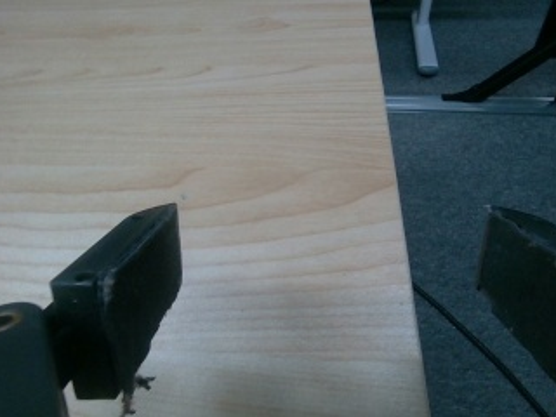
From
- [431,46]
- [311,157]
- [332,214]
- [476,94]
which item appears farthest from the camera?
[431,46]

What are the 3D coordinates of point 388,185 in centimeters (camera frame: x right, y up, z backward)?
(4.8, 1.0, -16.2)

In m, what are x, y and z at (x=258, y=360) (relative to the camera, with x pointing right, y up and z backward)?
(-0.006, -0.047, -0.118)

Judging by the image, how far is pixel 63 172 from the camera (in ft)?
0.612

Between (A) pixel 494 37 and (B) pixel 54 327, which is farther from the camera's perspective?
(A) pixel 494 37

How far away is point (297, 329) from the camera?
0.123 metres

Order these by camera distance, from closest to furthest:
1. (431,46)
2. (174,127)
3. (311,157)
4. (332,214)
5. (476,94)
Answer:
(332,214) < (311,157) < (174,127) < (476,94) < (431,46)

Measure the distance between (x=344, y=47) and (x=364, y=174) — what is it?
0.121m

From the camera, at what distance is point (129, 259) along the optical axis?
0.071 metres

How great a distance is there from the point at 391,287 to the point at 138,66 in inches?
8.60

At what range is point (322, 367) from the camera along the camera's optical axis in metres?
0.115

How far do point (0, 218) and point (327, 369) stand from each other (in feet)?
0.509

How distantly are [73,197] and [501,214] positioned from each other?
17.0 cm

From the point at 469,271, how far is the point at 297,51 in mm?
738

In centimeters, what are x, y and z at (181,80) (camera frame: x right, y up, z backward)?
(-6.0, 7.9, -23.6)

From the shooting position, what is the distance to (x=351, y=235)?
5.75 inches

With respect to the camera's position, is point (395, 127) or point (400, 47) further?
point (400, 47)

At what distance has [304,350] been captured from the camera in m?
0.119

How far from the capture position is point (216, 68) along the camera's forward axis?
0.242 metres

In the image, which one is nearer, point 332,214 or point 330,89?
point 332,214

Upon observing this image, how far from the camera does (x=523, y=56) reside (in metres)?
1.002

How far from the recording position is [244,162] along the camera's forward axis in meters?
0.180

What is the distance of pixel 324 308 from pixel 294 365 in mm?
21
